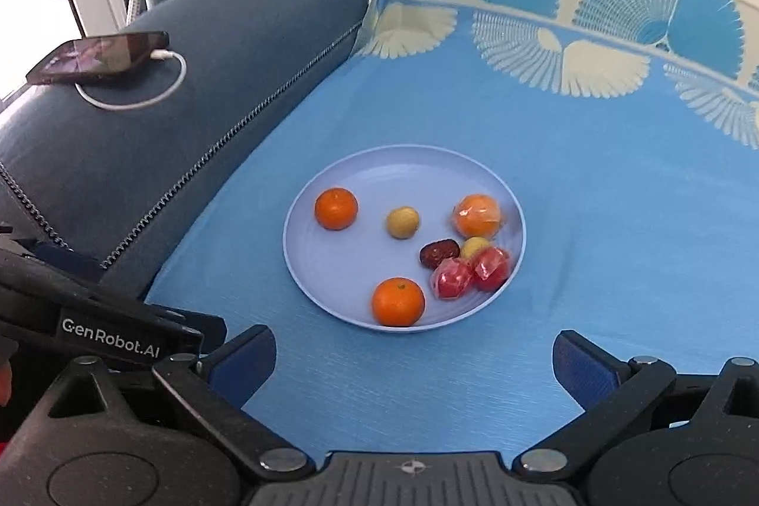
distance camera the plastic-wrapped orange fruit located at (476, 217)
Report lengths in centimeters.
Around 35.9 centimeters.
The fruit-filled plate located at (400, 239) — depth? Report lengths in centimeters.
Around 37.7 centimeters.
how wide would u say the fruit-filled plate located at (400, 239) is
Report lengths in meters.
Around 0.199 meters.
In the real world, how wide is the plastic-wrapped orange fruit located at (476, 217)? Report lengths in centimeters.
Around 4.1 centimeters.
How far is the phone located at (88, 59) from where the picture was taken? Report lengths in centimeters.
Around 30.8 centimeters.
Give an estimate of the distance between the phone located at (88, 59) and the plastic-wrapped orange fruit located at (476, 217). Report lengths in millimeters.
Around 389 millimeters.
